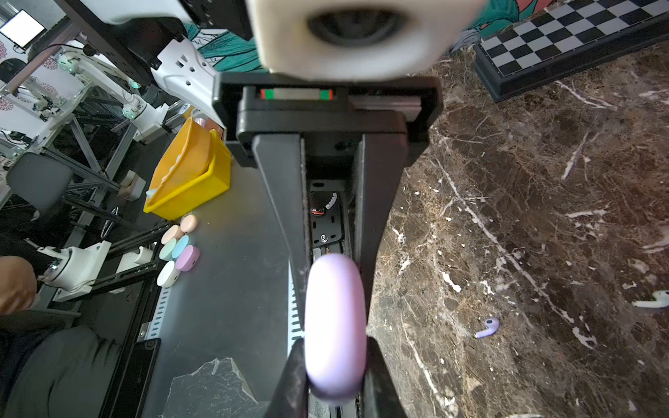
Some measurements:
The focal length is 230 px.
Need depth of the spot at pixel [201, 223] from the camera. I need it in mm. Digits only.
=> 640
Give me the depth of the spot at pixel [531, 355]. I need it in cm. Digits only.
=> 26.9
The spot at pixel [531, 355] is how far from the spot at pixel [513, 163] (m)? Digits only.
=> 0.256
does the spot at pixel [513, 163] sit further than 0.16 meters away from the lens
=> yes
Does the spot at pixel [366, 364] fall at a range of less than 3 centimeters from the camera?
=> no
